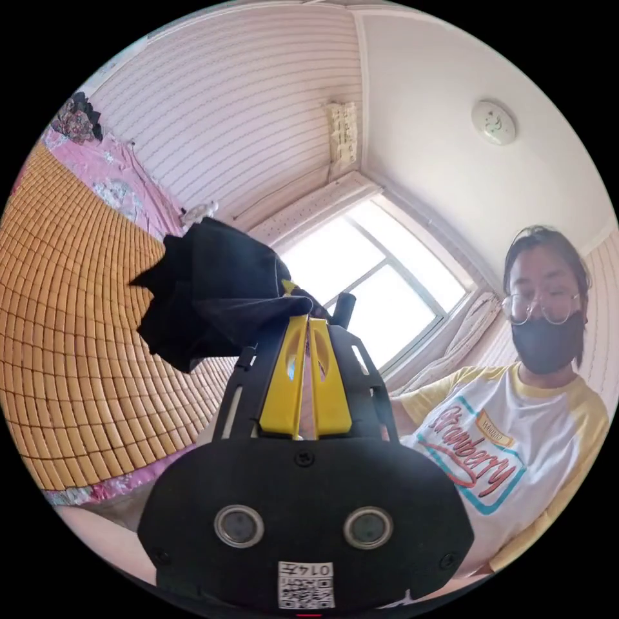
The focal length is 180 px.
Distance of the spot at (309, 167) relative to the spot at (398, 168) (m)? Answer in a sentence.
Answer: The segment joining the spot at (398, 168) and the spot at (309, 167) has a length of 1.597m.
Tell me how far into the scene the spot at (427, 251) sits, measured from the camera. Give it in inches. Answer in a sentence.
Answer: The estimated depth of the spot at (427, 251) from the camera is 108.5in.
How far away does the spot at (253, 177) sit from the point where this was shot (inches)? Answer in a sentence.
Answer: The estimated depth of the spot at (253, 177) from the camera is 80.5in.
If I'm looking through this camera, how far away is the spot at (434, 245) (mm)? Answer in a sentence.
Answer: The camera sees the spot at (434, 245) at a depth of 2660mm.
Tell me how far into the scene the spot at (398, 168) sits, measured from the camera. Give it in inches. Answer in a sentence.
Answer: From the viewpoint of this photo, the spot at (398, 168) is 93.4in away.
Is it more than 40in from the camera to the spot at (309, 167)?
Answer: yep
